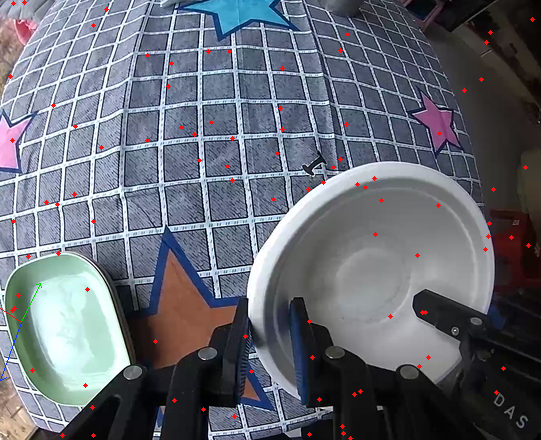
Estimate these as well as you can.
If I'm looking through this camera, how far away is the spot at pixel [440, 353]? about 10.7 cm
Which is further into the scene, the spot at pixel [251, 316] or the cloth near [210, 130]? the cloth near [210, 130]
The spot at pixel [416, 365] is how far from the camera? about 11.0 cm
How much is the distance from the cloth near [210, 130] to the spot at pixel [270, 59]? about 12.3 cm
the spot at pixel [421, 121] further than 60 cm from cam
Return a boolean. false
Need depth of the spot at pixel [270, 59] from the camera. about 25.3 cm
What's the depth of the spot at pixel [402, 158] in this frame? about 27.7 cm
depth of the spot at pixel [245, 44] about 24.7 cm
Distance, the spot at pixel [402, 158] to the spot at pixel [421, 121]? about 9.0 cm
